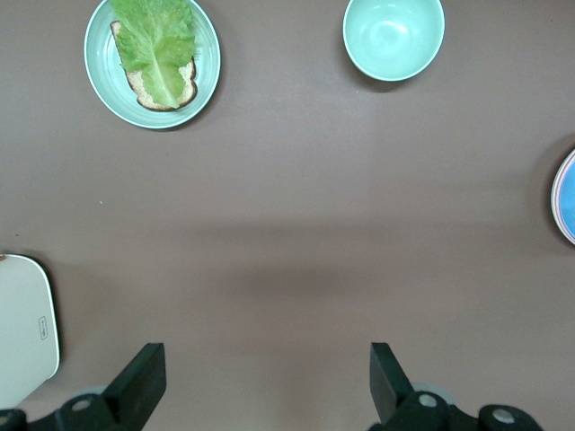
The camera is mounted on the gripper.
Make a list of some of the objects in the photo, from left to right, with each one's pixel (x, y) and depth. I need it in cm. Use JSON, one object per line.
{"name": "light green plate", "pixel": [105, 73], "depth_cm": 52.3}
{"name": "green lettuce leaf", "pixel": [154, 39], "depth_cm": 49.3}
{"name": "bread slice", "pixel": [188, 72], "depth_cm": 52.0}
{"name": "mint green bowl", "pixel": [385, 39], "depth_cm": 51.0}

